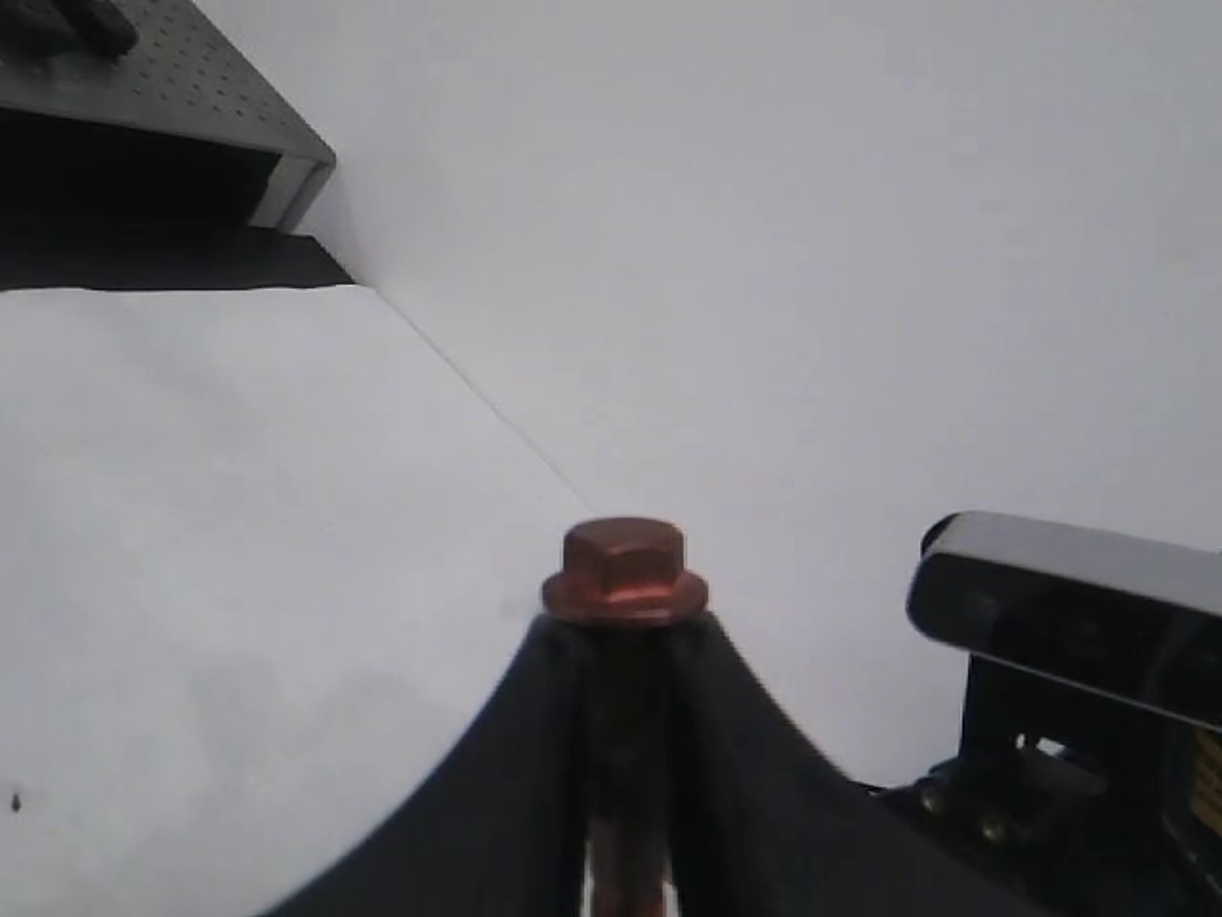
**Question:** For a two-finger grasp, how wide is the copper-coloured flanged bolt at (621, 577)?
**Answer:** 1.6 centimeters

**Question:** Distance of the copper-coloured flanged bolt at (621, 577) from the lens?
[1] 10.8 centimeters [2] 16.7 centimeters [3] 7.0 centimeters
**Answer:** [1] 10.8 centimeters

